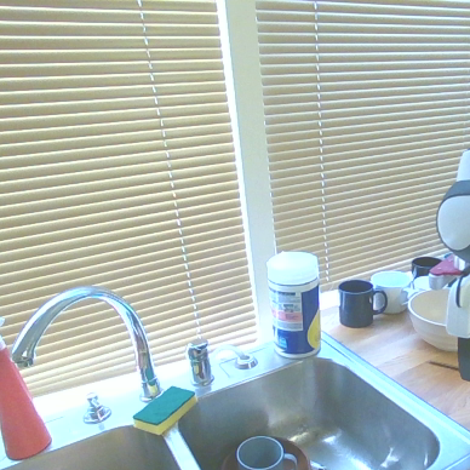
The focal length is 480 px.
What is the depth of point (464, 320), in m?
0.664
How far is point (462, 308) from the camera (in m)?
0.663
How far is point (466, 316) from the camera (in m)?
0.661
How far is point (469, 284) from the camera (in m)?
0.664
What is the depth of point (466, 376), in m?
0.749
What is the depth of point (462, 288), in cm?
66.1
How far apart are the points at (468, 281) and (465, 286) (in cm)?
1.3
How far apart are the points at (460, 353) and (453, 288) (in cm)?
12.2
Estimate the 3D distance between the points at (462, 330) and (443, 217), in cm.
17.7
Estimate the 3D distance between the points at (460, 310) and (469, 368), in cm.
12.5
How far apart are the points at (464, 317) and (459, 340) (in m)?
0.073
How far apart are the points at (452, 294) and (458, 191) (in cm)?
16.4
